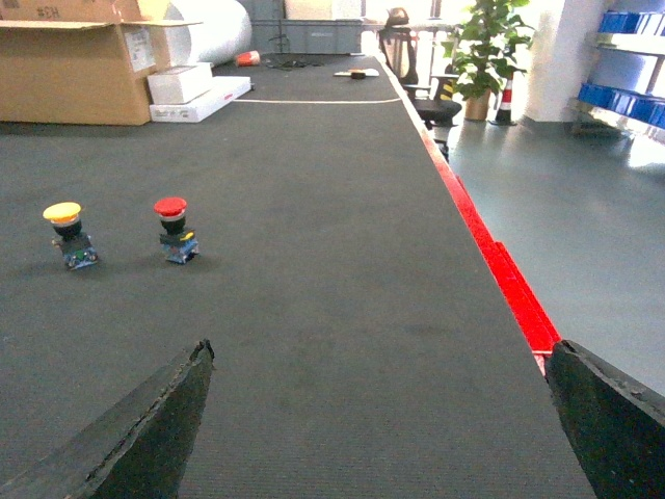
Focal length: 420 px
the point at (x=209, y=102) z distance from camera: 1.256 metres
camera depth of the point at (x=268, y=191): 0.762 metres
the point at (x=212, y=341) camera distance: 0.415 metres
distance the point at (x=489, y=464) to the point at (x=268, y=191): 0.582 metres
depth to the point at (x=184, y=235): 0.519 metres
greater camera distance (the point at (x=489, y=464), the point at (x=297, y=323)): the point at (x=297, y=323)
